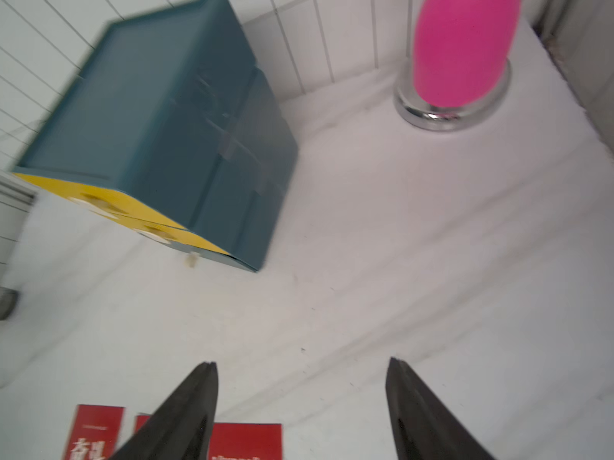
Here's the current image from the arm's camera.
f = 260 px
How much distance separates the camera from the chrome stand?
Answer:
35.9 cm
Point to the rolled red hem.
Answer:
no rolled red hem in view
